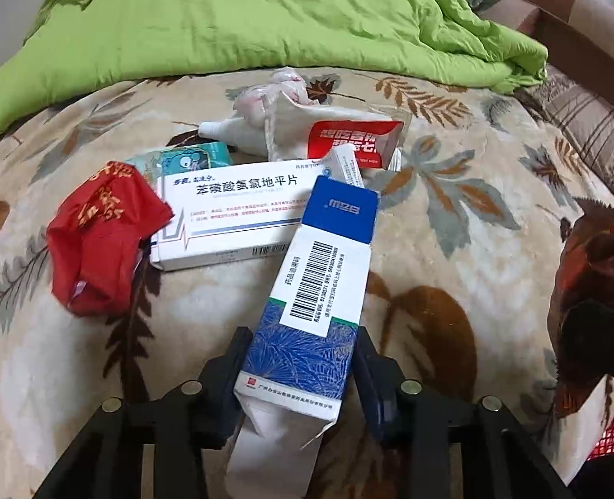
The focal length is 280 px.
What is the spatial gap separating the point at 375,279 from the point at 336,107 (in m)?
0.109

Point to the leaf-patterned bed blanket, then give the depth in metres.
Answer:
(462, 251), 0.171 metres

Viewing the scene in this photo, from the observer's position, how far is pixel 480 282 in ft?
0.509

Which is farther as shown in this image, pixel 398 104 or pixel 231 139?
pixel 398 104

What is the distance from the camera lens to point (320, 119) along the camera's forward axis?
0.158m

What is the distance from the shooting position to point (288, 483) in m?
0.078

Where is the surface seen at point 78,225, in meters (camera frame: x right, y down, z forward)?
(-0.112, -0.013, 0.103)

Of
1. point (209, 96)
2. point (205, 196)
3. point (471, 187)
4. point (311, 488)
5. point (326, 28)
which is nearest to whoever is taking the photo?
point (311, 488)

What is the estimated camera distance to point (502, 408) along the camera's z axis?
2.26 inches

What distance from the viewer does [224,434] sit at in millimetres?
63

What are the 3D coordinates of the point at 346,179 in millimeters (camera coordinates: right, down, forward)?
(21, -39, 149)

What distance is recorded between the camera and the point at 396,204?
0.191 metres

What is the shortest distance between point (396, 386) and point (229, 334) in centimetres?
8.0

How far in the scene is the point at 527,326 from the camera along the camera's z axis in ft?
0.445

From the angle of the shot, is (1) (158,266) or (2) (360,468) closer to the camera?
(2) (360,468)

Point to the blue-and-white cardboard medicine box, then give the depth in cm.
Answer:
(308, 305), 9.9 cm

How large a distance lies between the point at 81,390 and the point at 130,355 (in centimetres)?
3.7

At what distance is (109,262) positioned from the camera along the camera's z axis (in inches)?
4.06

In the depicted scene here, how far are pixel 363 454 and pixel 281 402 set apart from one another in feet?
0.185
